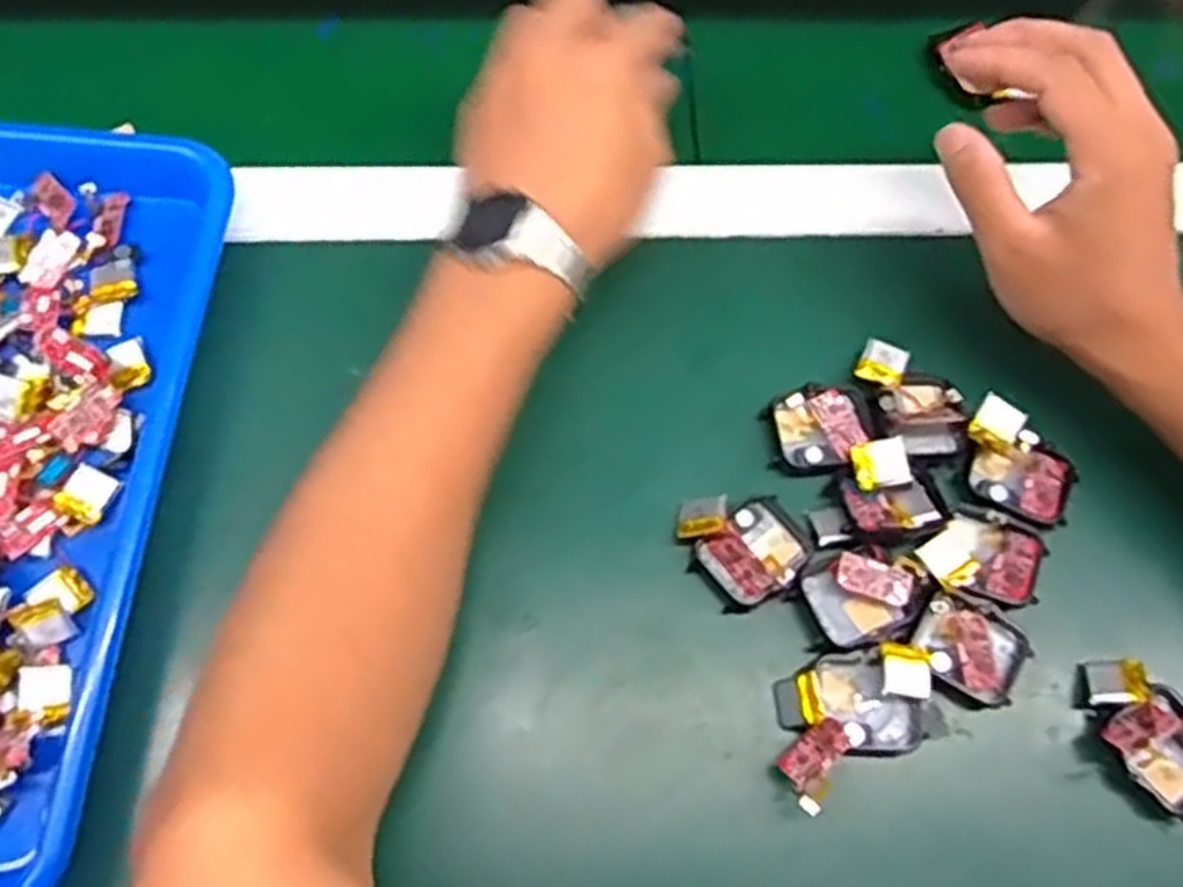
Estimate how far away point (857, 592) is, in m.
0.413
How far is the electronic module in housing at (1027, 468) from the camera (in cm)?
43.6
